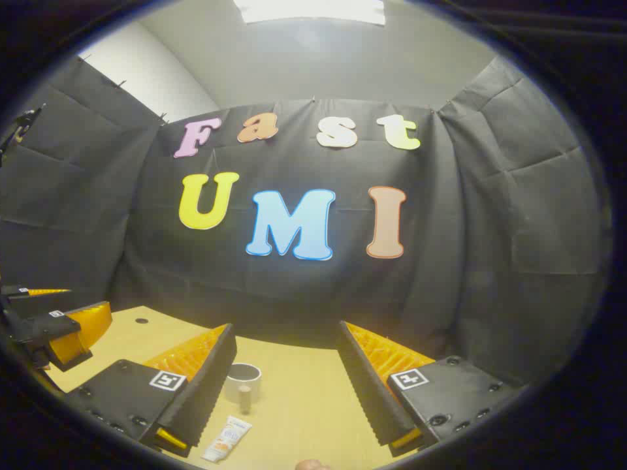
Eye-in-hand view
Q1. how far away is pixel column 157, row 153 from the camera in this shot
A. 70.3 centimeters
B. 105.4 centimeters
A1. B

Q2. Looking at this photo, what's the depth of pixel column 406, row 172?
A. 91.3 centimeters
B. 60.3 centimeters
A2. A

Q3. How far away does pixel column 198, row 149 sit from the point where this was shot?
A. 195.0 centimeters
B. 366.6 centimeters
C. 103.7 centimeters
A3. C

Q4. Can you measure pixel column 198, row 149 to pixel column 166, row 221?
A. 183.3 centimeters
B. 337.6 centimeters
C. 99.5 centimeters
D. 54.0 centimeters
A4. D

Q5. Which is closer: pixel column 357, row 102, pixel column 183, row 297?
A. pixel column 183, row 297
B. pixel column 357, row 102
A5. A

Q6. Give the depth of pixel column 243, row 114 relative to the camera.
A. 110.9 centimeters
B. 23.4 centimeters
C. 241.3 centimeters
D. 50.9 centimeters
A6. A

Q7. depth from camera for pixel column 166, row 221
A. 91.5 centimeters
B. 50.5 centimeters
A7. A

